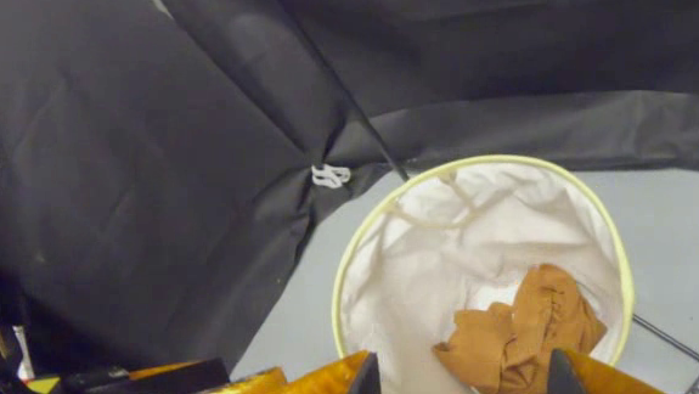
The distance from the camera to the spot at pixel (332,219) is 1.141 m.
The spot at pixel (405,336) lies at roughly 0.487 m from the camera.
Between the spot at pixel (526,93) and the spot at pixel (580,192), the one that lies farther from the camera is the spot at pixel (526,93).
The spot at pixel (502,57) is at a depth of 0.638 m.
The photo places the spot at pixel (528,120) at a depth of 0.763 m.
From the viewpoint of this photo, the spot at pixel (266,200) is 1.147 m away.
